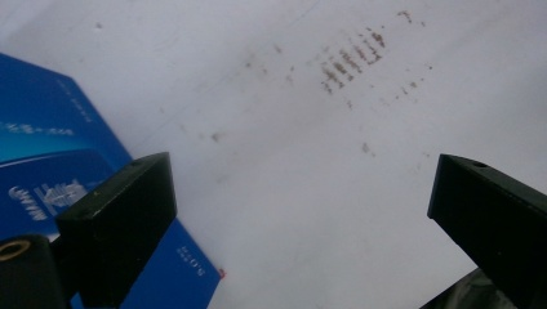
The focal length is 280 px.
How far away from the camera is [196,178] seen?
27.4 centimetres

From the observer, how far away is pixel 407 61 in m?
0.265

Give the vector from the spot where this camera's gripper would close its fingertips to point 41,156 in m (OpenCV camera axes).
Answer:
(-0.154, -0.006, 0.059)

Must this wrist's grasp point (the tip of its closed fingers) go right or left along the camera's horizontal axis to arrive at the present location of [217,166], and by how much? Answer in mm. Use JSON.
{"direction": "left", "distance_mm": 64}

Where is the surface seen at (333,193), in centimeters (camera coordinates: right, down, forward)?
(5.8, 3.8, 27.3)

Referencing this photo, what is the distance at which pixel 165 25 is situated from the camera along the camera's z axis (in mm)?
266

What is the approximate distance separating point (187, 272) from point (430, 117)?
0.261 metres

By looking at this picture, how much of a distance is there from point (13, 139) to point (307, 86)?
0.219 m

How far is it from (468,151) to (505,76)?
78 millimetres

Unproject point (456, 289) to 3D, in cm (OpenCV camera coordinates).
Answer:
(18.3, 13.5, 27.8)

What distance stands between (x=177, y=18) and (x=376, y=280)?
32.1cm

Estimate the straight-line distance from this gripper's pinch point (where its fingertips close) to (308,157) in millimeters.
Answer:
160

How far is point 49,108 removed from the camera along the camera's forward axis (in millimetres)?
209

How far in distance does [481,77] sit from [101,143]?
0.354m

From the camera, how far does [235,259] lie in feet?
0.911

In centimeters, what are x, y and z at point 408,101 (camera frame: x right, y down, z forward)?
(12.9, -5.2, 26.7)

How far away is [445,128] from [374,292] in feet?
0.580

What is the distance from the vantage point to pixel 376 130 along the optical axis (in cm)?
26.9

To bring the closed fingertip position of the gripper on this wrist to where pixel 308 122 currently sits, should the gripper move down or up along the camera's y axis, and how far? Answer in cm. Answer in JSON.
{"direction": "up", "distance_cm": 3.8}

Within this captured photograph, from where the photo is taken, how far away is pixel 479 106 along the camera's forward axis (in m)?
0.266

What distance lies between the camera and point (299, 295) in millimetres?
279

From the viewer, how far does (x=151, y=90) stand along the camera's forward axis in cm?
27.0
